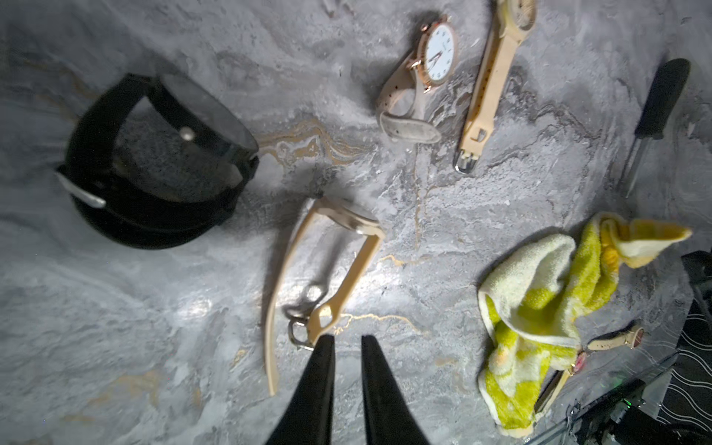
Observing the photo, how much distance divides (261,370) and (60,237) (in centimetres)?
11.6

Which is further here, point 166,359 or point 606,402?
point 606,402

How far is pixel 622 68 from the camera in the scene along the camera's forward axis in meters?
0.235

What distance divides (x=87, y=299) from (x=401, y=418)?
5.56 inches

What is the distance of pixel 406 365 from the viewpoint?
205 mm

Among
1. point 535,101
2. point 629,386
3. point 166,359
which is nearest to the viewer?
point 166,359

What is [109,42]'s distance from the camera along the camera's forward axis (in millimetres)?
97

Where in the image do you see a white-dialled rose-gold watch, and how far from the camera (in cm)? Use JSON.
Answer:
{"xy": [437, 54], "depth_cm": 14.3}

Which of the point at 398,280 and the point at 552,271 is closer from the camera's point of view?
the point at 398,280

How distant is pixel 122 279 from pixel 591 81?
364 millimetres

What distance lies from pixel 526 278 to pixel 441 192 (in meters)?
0.127

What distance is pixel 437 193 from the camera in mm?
177

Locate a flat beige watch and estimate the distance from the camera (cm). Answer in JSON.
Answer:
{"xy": [497, 65], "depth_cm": 16.1}

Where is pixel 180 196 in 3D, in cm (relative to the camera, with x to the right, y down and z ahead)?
(-8.0, -0.6, 11.6)

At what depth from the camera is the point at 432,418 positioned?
0.769 feet

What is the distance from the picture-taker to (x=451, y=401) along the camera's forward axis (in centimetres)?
24.2

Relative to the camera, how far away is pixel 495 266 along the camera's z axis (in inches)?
8.87

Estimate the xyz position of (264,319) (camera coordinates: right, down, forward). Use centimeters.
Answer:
(-5.1, 6.0, 14.7)

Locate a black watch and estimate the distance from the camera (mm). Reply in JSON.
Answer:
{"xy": [154, 161], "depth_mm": 110}

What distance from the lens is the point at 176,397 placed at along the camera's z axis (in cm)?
13.6
